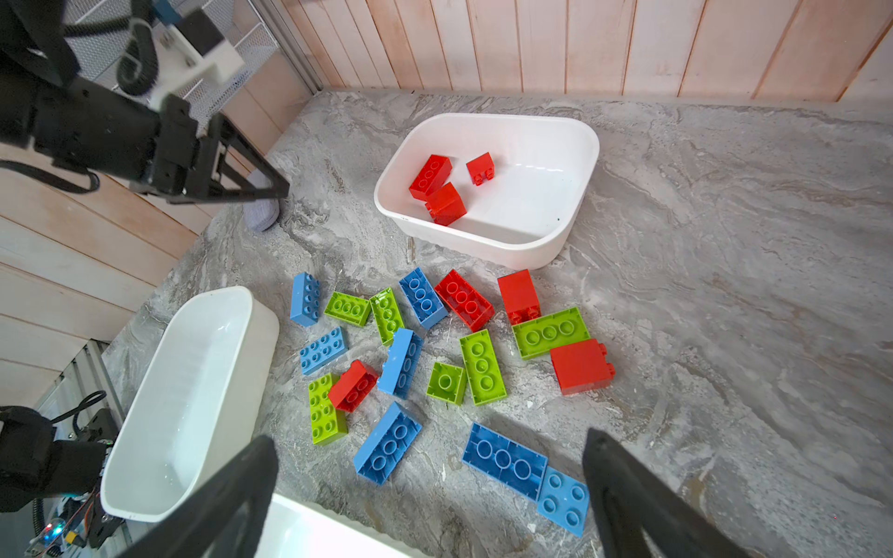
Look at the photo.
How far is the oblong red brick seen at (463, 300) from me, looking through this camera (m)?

Around 0.348 m

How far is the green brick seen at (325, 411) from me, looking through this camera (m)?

Around 0.340 m

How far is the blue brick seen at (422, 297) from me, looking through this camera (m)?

Around 0.357 m

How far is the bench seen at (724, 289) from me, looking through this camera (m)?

Around 0.270 m

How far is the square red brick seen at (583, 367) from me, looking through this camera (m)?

Around 0.257 m

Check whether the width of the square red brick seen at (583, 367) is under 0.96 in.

No

